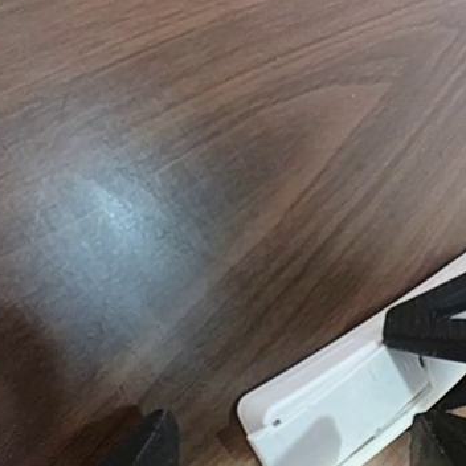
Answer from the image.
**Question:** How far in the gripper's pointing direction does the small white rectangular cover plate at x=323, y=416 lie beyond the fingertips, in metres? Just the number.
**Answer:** 0.018

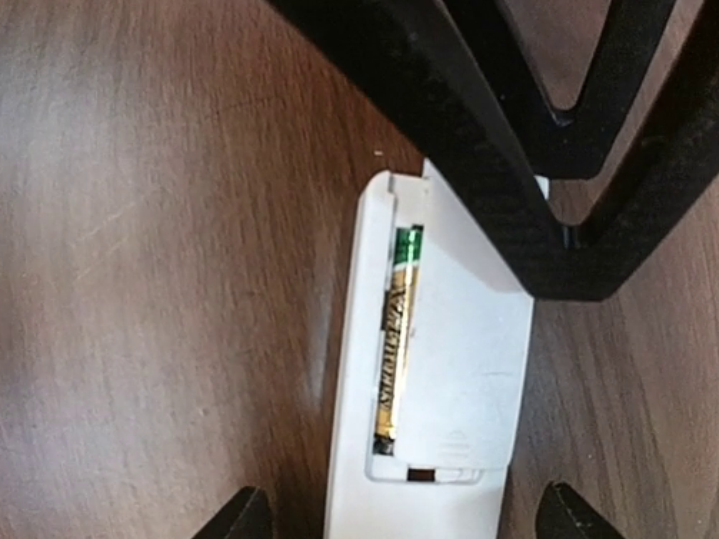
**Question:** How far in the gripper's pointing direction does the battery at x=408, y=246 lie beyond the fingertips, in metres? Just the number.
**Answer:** 0.023

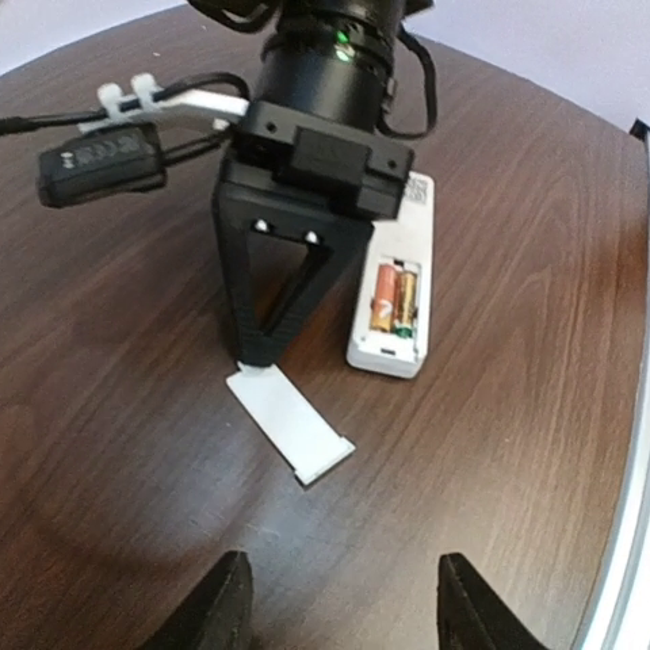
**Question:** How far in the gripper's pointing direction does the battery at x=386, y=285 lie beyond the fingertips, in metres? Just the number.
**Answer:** 0.155

